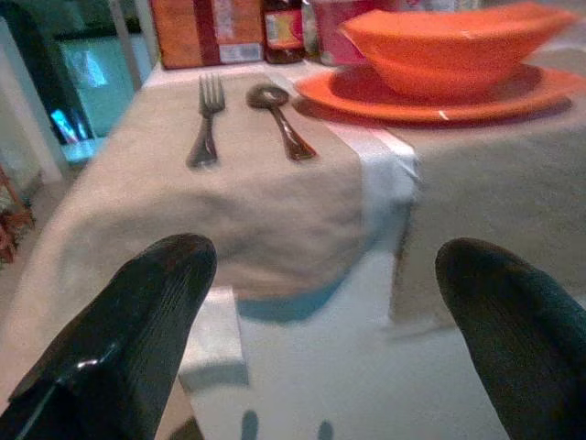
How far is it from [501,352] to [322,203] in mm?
188

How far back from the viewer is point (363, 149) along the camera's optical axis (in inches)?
10.09

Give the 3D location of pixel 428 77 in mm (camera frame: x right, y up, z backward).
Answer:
(105, 113, -290)

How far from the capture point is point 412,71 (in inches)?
11.51

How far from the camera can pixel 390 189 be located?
10.67 inches

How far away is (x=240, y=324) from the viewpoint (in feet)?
1.053

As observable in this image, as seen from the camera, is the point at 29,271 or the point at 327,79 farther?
the point at 327,79

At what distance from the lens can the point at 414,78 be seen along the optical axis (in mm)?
297

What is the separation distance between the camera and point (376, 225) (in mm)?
291

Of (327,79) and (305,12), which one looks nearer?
(327,79)

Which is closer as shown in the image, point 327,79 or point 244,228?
point 244,228

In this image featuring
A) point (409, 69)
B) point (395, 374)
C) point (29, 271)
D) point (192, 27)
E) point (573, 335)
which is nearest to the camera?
point (573, 335)

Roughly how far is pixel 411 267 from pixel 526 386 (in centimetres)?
26.9

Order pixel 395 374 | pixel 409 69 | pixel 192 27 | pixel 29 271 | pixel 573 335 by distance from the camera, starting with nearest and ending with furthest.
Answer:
pixel 573 335, pixel 29 271, pixel 409 69, pixel 395 374, pixel 192 27

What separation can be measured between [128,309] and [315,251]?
0.222 m

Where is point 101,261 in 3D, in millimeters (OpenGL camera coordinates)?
(-125, -27, -235)

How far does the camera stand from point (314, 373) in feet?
1.303

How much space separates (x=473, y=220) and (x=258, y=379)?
0.859 feet

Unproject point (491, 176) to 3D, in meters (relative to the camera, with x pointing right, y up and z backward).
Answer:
(0.151, 0.034, -0.285)

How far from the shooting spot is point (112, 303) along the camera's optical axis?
0.209 feet

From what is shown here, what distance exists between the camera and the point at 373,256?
0.311m

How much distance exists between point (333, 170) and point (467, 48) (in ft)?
0.453

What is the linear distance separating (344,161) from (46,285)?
0.663 ft
